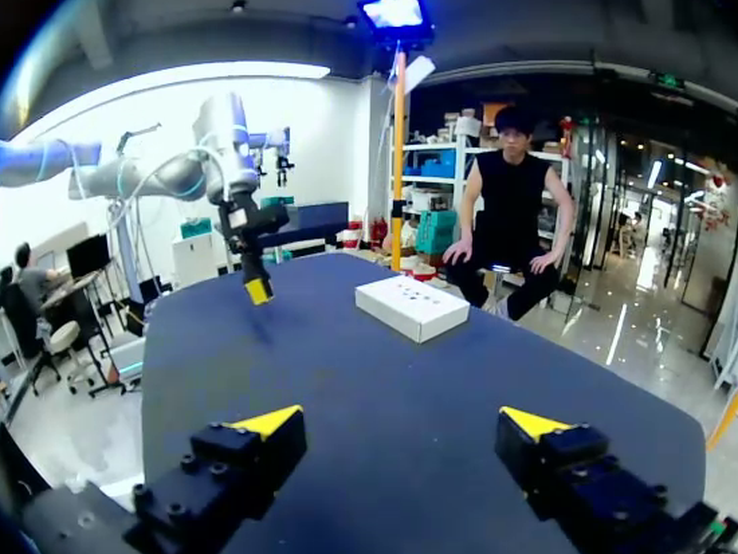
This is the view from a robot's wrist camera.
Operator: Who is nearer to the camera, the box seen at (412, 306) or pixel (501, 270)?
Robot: It's the box seen at (412, 306).
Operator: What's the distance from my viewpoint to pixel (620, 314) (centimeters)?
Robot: Maybe 204.2 cm.
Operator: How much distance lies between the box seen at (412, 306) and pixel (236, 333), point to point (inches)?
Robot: Straight line: 14.2 in.
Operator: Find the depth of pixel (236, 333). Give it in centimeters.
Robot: Around 52.3 cm.
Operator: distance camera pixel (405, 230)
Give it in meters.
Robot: Maybe 3.584 m.
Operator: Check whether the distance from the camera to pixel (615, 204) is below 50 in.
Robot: no
